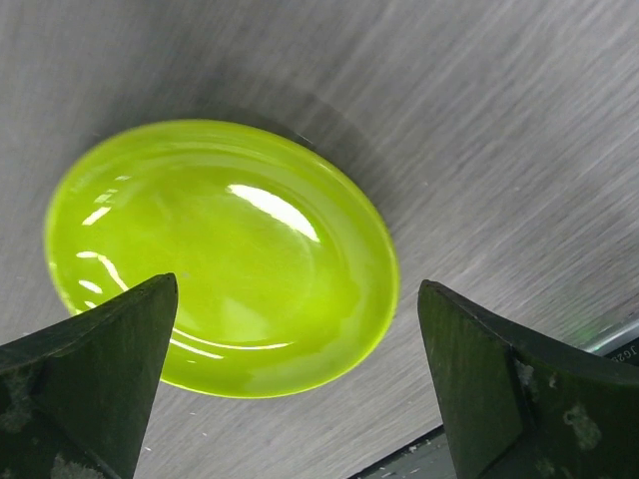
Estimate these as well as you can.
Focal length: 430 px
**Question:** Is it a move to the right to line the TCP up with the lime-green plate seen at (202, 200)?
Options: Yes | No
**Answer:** No

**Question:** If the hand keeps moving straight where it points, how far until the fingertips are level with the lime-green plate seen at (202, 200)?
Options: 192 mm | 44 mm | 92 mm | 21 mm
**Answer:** 44 mm

